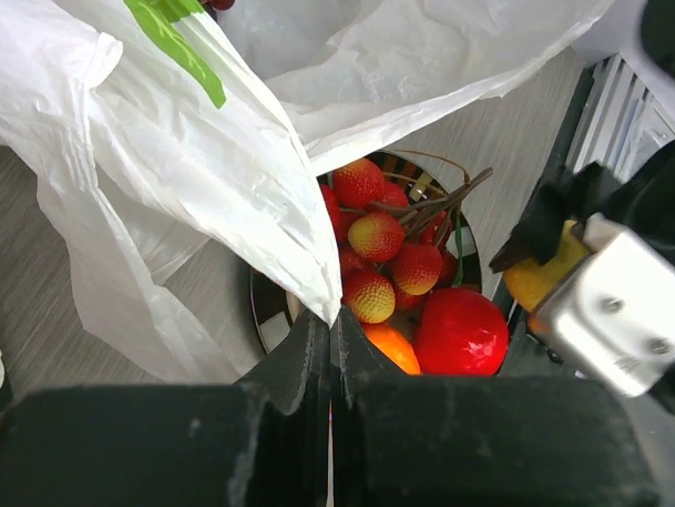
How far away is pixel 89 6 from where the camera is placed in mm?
115

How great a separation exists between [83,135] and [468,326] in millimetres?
280

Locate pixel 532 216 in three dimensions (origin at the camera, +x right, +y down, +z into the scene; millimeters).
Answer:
(100, -19, 221)

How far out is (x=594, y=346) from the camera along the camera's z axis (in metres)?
0.15

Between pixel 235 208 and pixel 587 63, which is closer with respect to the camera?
pixel 235 208

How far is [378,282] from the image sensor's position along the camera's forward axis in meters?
0.30

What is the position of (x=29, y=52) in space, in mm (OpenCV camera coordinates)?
(-81, -52, 113)

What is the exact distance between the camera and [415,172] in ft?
1.26

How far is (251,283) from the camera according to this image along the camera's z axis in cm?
31.4

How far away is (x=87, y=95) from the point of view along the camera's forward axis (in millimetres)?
113

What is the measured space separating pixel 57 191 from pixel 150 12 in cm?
5.5

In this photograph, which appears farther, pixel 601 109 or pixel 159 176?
pixel 601 109

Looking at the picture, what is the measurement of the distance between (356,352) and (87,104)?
94 millimetres

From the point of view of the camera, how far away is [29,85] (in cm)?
11.2

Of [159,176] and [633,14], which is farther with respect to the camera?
[633,14]

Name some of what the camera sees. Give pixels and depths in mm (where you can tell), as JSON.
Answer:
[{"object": "plate", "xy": [257, 305], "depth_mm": 313}, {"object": "plastic bag", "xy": [182, 178], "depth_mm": 115}, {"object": "orange", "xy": [390, 346]}, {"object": "red apple", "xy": [461, 331], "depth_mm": 322}, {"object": "strawberries", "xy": [376, 239], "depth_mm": 306}]

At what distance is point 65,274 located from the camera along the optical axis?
28.5 cm

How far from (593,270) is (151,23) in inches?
6.35
